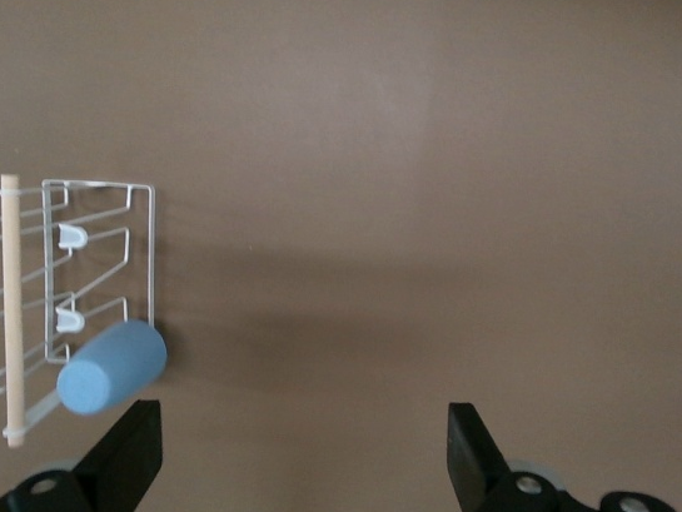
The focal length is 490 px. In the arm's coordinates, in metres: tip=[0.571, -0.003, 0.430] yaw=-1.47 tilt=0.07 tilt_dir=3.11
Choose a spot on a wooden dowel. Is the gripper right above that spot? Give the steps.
Wooden dowel: at (11, 311)
Where the gripper would land: (333, 221)
Gap right in the picture ≈ -0.288 m
Gap up in the picture ≈ -0.052 m
Picture right, in the arm's axes = (cos(yaw), sin(yaw)) = (cos(-1.47), sin(-1.47)) = (0.101, -0.995)
Picture up, in the arm's axes = (-sin(yaw), cos(yaw)) = (0.995, 0.101)
Move = gap right × picture right + gap up × picture up = -0.288 × (0.101, -0.995) + (-0.052) × (0.995, 0.101) = (-0.081, 0.281) m
Goal = tip + move = (0.571, -0.003) + (-0.081, 0.281) = (0.490, 0.278) m
Length of the move = √((-0.081)² + 0.281²) = 0.292 m
Lined up (within 0.02 m)? 0.292 ≥ 0.02, so no
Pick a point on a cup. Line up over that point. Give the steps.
Cup: at (113, 367)
Where the gripper would land: (333, 221)
Gap right in the picture ≈ -0.217 m
Gap up in the picture ≈ -0.123 m
Picture right, in the arm's axes = (cos(yaw), sin(yaw)) = (cos(-1.47), sin(-1.47)) = (0.101, -0.995)
Picture up, in the arm's axes = (-sin(yaw), cos(yaw)) = (0.995, 0.101)
Move = gap right × picture right + gap up × picture up = -0.217 × (0.101, -0.995) + (-0.123) × (0.995, 0.101) = (-0.144, 0.203) m
Goal = tip + move = (0.571, -0.003) + (-0.144, 0.203) = (0.427, 0.200) m
Length of the move = √((-0.144)² + 0.203²) = 0.249 m
Lined up before moving (within 0.02 m)? 0.249 ≥ 0.02, so no
